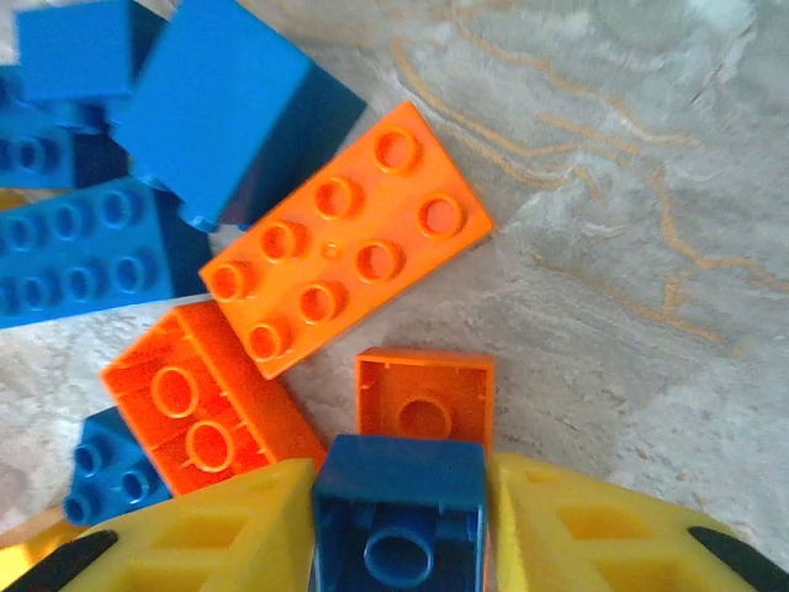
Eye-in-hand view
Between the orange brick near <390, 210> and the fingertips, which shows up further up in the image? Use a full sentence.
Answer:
The orange brick near <390, 210> is further up in the image.
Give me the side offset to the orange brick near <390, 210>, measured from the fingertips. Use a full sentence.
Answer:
To be in line with the orange brick near <390, 210>, the fingertips should slide 0.002 metres left.
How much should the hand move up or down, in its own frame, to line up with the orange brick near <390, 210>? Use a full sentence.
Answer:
Measured in the wrist cam image, the orange brick near <390, 210>'s vertical distance from the end effector's aim line is 0.045 metres up.
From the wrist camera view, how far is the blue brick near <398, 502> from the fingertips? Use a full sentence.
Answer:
Measured at the fingertips, my distance to the blue brick near <398, 502> is 0.008 metres.
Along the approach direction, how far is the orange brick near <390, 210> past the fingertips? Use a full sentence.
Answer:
Moving straight along its axis, the tool tip reaches the level of the orange brick near <390, 210> after 0.029 metres.
